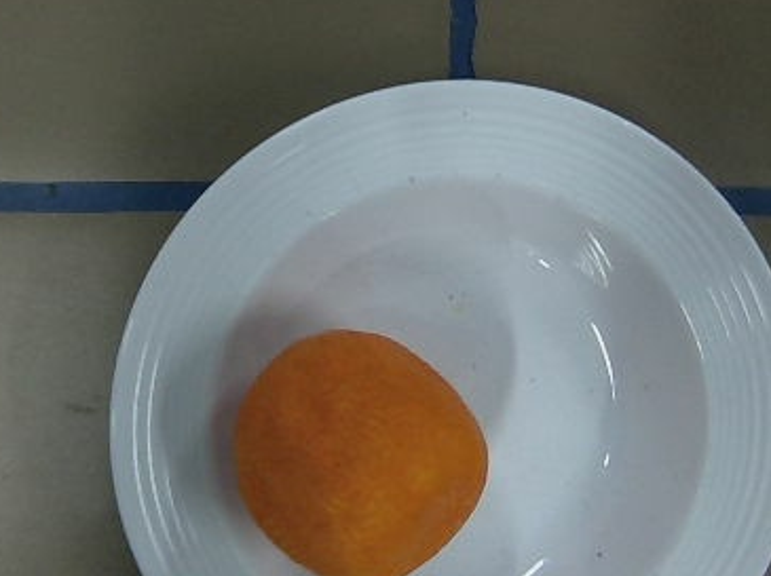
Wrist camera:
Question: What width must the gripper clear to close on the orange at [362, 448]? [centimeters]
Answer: 7.9 cm

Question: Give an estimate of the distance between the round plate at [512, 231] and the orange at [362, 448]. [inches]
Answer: 3.8 in

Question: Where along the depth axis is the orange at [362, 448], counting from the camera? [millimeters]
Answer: 302 mm

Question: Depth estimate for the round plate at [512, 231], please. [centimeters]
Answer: 34.4 cm

